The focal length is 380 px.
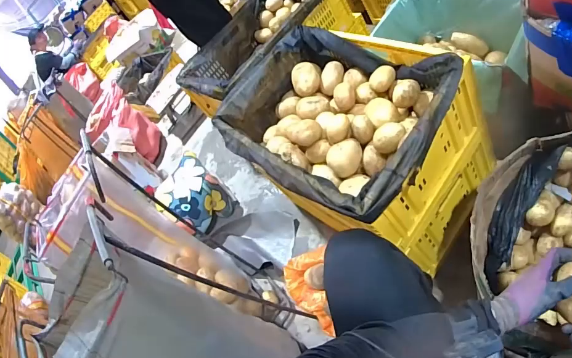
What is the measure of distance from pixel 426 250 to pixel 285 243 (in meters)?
0.549

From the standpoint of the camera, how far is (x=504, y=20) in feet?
3.112

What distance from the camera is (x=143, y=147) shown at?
2049 millimetres

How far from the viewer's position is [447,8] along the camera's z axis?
1.069 m

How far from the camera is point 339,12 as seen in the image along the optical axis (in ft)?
4.481

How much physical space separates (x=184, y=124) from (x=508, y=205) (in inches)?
72.69

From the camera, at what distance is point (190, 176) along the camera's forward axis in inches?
58.89

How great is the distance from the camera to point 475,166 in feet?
2.975

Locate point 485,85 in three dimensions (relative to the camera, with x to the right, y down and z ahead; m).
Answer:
(0.481, -0.227, 0.811)

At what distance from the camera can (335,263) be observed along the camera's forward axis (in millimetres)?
532

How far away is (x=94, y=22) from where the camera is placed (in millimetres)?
4077

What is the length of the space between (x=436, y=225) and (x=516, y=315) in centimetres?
47.3

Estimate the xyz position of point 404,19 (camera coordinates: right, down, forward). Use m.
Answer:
(0.386, -0.543, 1.159)

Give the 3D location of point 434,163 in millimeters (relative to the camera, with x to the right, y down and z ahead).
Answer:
(317, -30, 770)

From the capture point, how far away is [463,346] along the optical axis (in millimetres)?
387
